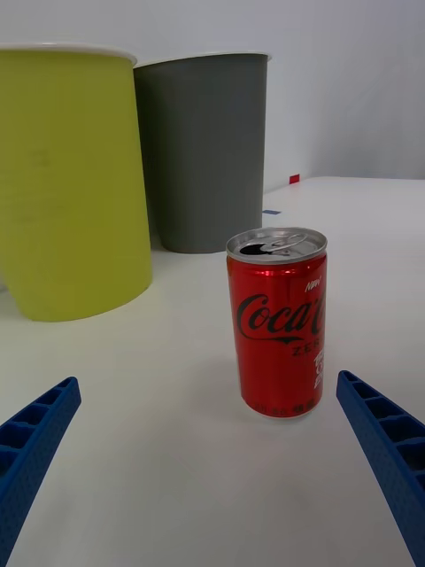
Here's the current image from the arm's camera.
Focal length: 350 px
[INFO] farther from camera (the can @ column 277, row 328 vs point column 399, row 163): Point column 399, row 163.
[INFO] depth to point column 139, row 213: 0.368 meters.
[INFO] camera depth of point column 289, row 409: 0.197 meters.
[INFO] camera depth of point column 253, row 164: 0.454 meters.
